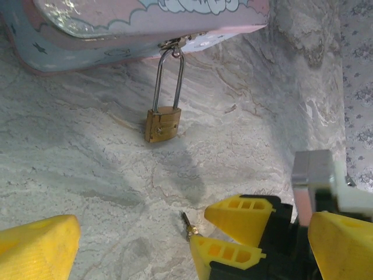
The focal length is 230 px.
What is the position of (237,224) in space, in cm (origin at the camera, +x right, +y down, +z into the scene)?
(4.5, 7.9, 21.4)

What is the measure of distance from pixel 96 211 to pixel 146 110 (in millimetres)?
87

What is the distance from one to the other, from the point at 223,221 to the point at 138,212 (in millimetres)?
84

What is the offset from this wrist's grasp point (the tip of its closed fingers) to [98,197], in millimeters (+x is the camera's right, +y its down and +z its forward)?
(-67, 6, 72)

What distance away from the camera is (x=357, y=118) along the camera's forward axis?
0.632 meters

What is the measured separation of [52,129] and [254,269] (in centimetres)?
16.1

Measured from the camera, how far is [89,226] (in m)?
0.160

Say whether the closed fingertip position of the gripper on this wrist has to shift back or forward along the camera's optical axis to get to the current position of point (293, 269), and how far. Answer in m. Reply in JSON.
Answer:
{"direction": "forward", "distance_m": 0.053}

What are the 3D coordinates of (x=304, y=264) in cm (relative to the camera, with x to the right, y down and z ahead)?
(7.8, 8.3, 15.2)

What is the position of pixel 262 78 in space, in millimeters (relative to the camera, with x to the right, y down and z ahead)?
(102, -86, 318)

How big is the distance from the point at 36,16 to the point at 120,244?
0.510 ft

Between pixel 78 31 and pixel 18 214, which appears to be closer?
pixel 78 31

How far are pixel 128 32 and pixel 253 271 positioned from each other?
158 mm

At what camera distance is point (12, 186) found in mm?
132

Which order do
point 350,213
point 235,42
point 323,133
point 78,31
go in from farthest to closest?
point 323,133
point 235,42
point 350,213
point 78,31

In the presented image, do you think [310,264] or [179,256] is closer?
[310,264]

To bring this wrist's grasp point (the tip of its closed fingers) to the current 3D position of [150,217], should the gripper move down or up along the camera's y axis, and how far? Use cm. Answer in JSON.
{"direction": "down", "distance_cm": 3.0}

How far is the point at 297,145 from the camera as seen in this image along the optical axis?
389 mm

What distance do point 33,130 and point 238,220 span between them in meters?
0.177

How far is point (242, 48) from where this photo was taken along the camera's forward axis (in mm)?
287

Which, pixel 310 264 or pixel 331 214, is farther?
pixel 310 264

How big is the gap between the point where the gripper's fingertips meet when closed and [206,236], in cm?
15.9

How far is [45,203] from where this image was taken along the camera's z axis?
142 mm

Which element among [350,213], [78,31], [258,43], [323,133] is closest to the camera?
[78,31]

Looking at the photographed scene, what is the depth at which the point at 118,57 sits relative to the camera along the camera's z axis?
0.154m

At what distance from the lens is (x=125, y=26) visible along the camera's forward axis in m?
0.101

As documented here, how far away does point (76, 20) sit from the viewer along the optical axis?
0.287 ft
